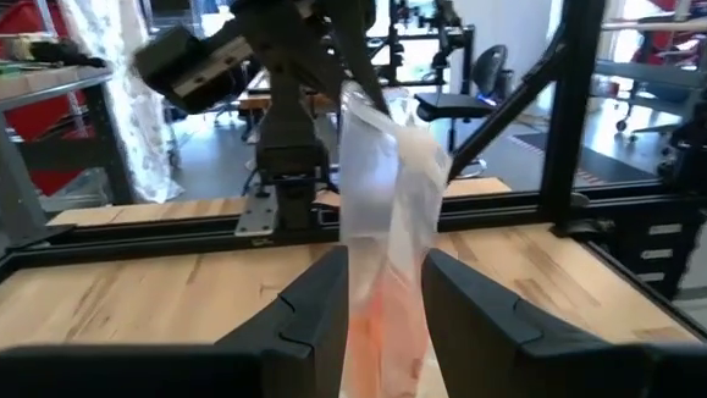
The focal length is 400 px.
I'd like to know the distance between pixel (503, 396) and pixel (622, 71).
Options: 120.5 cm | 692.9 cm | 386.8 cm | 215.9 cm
386.8 cm
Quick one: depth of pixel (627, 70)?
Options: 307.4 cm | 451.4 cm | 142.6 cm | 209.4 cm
307.4 cm
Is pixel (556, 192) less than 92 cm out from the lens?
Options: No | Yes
Yes
